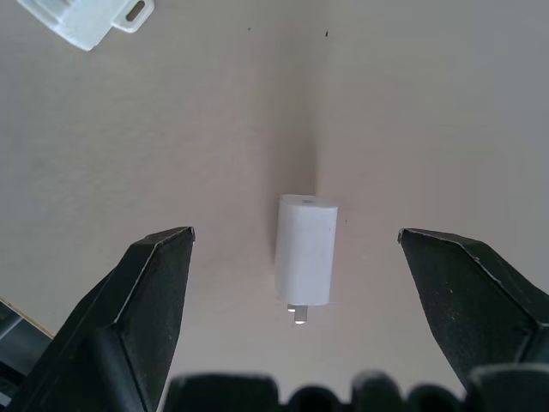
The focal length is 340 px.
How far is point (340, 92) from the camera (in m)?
0.173
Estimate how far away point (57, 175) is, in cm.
16.0
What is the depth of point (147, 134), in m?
0.163
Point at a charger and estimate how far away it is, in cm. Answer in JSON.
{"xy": [306, 249], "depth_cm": 15.2}
